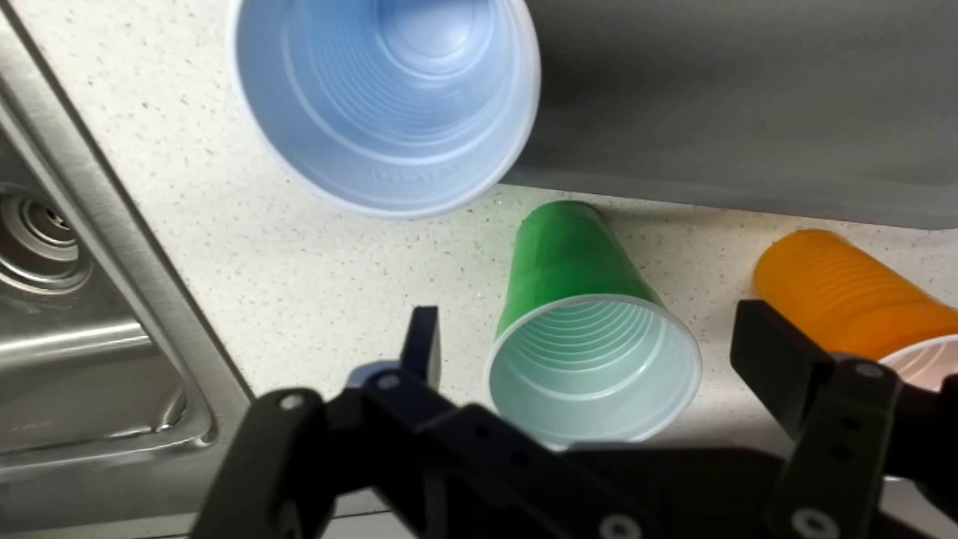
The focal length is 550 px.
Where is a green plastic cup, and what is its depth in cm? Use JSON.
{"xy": [593, 365], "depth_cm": 28.8}
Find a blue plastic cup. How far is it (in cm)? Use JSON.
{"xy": [387, 84], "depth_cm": 24.8}
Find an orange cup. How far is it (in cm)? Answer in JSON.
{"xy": [866, 315], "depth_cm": 25.0}
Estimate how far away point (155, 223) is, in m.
0.330
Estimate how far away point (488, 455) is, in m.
0.084
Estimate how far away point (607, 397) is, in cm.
27.4
